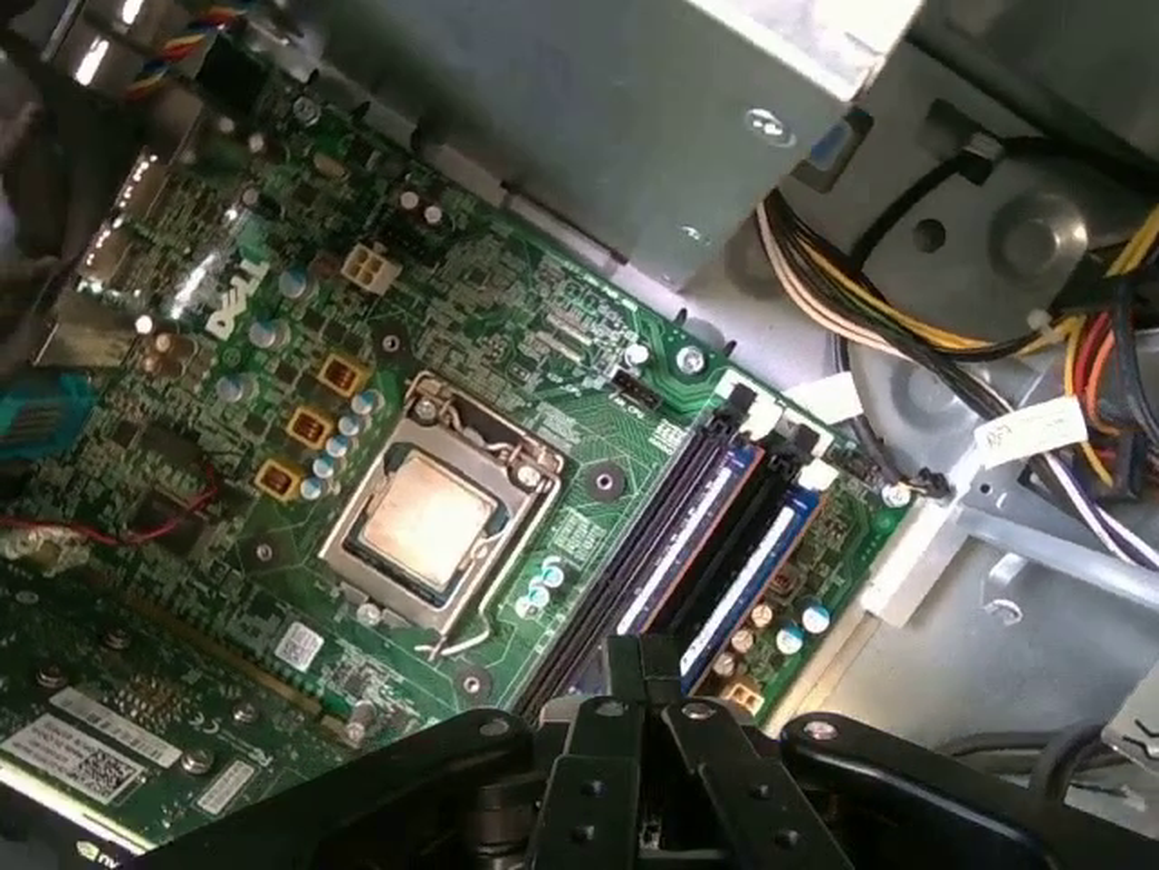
**How wide should I open the fingers to get around the shiny square chip?**
3.0 cm or so.

**Q: distance between the green board at (236, 470) and the shiny square chip at (428, 515)?**
~6.1 cm

